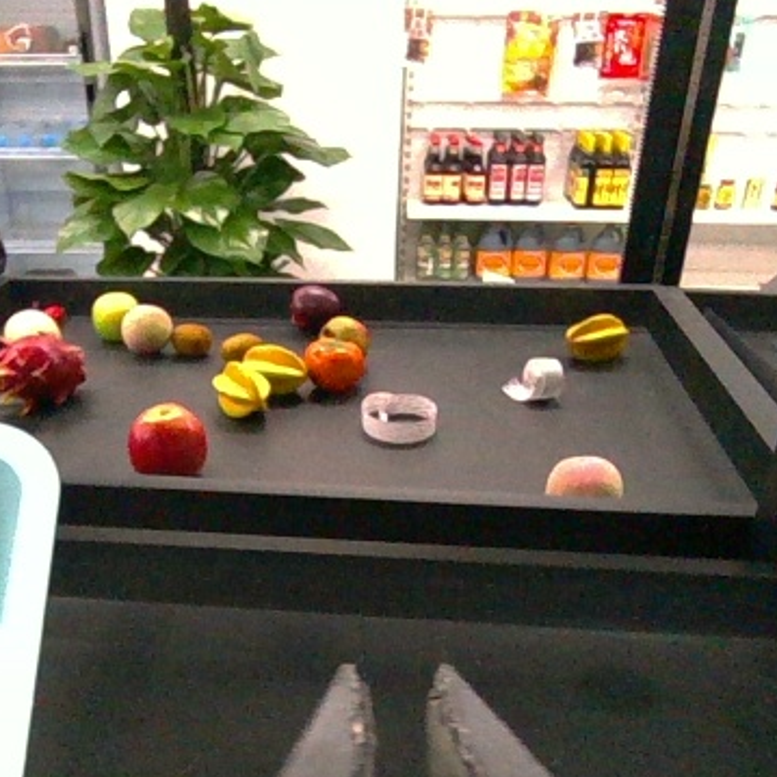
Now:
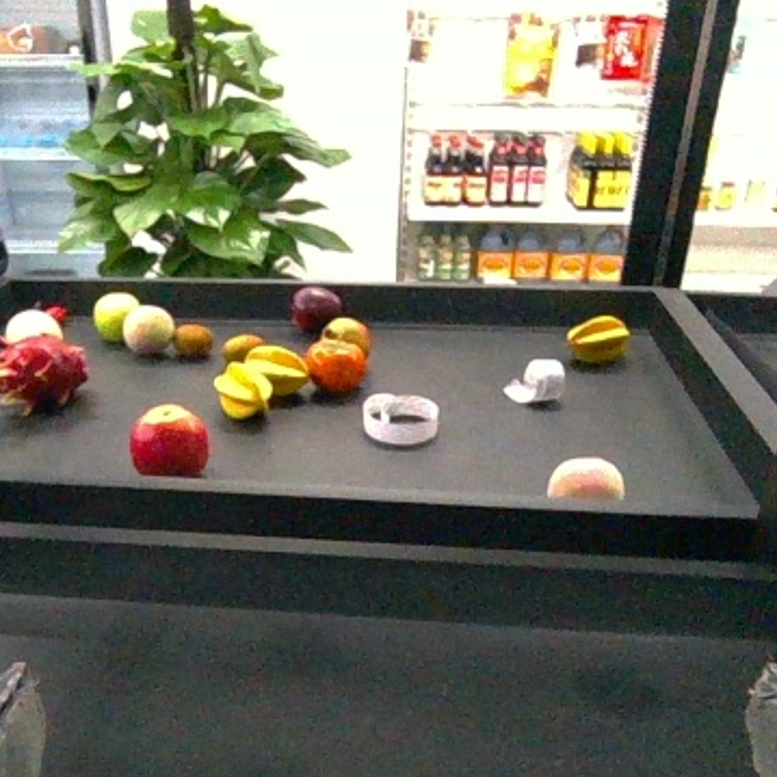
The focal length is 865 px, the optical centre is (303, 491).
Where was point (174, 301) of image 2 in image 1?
[172, 301]
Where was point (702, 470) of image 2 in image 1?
[700, 468]
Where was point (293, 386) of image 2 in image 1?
[291, 385]
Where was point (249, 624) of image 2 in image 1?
[248, 623]
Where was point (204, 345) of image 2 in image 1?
[202, 344]
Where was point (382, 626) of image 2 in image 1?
[380, 625]
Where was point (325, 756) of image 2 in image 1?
hidden
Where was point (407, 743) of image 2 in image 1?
[406, 742]
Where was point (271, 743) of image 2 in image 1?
[270, 743]
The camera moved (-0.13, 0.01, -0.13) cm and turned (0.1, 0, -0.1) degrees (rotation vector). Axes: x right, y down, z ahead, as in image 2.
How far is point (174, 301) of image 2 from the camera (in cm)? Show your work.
In image 1: (172, 301)
Lens distortion: small
Without the rotation = (172, 301) rotated by (-0.1, 0, 0.1) degrees = (172, 302)
Shift in x = 172 - 174 = -2 px, too small to triangulate
Depth ≈ 150.9 cm
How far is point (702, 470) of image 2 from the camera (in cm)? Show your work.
In image 1: (700, 468)
Lens distortion: small
Without the rotation = (700, 468) rotated by (-0.1, 0, 0.1) degrees = (700, 470)
Shift in x = 700 - 702 = -2 px, too small to triangulate
Depth ≈ 100.0 cm
